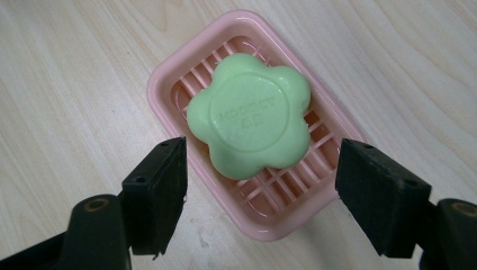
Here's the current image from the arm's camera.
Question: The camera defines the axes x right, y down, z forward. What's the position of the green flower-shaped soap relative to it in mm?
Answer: [4, -11, 118]

